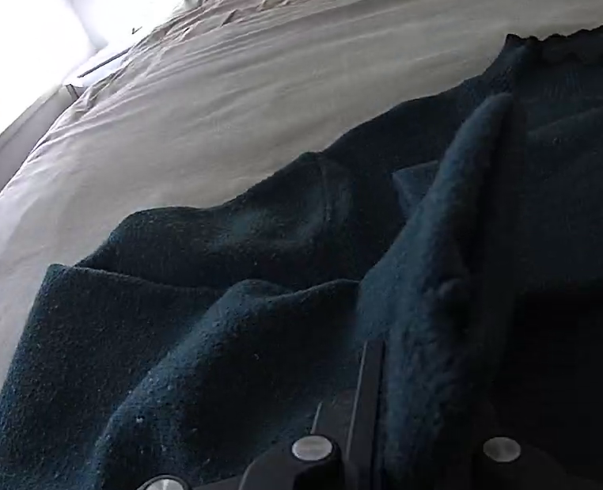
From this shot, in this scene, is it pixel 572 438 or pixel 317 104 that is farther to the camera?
pixel 317 104

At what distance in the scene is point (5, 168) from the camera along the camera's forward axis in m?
1.406

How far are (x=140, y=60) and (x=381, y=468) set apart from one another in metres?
0.932

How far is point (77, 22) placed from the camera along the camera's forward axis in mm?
1928

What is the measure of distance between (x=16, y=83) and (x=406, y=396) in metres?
2.269

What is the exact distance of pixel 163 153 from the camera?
0.410 m

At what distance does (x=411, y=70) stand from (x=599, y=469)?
0.315 m

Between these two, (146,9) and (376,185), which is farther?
(146,9)

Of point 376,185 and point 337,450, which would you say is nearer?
point 337,450

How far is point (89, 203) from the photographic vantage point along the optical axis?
1.287ft

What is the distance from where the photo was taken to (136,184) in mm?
380

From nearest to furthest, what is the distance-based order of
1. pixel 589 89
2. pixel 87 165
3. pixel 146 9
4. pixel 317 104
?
pixel 589 89, pixel 317 104, pixel 87 165, pixel 146 9

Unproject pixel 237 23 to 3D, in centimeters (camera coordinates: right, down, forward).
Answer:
(-12.0, -36.6, 75.6)

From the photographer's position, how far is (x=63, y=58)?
1912mm

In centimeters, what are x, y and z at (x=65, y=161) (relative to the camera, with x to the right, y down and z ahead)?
(-28.3, -9.2, 52.1)

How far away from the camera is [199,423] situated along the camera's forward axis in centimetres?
15.9

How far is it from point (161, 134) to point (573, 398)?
0.414 metres

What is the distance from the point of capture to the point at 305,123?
1.129ft

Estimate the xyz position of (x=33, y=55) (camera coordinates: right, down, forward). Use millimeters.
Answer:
(-1232, -794, 1811)

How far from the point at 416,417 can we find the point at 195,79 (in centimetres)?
55.3

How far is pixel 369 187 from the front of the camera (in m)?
0.267

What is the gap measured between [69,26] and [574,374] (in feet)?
7.696

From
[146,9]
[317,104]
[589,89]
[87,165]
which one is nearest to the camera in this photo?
[589,89]
